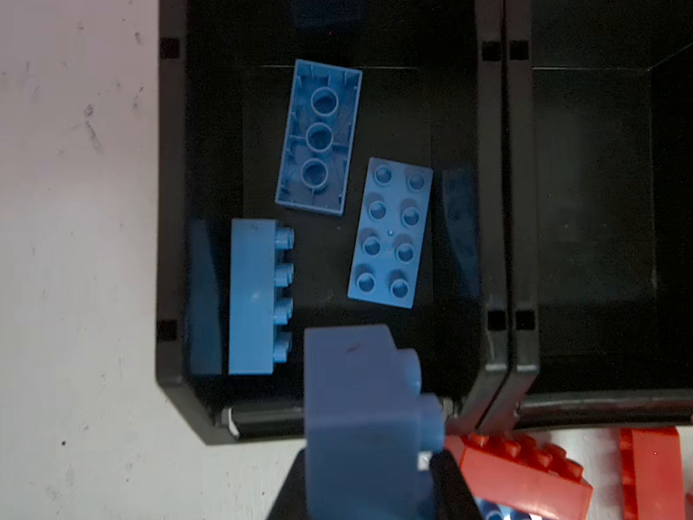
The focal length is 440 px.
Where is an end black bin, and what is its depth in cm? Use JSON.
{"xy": [399, 14], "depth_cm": 18.0}
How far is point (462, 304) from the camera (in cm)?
17.9
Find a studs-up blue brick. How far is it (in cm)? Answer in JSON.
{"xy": [390, 217], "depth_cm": 21.1}
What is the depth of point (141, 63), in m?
0.227
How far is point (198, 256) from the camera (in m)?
0.160
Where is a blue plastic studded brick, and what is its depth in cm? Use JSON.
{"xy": [313, 176], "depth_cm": 21.0}
